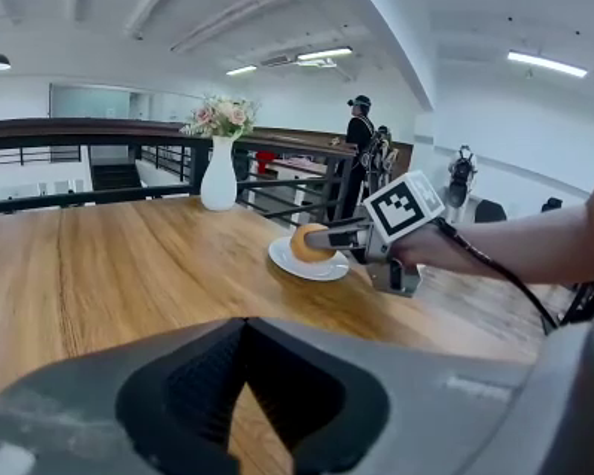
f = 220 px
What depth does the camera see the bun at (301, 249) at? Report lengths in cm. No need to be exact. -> 40cm
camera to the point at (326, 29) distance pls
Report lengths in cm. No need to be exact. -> 342cm
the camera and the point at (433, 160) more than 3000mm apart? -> yes
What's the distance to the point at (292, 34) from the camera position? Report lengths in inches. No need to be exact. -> 149in
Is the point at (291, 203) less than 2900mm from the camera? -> yes
